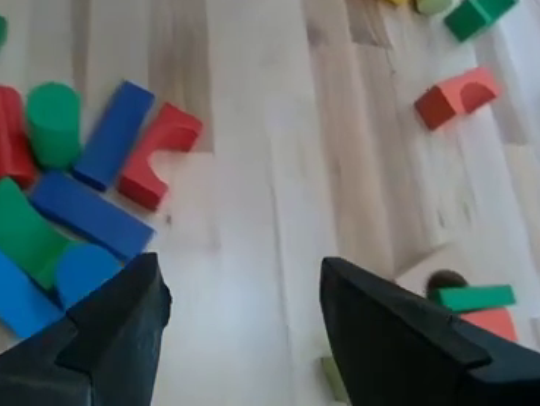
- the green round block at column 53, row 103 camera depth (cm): 25.5
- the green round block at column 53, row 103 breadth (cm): 2.7
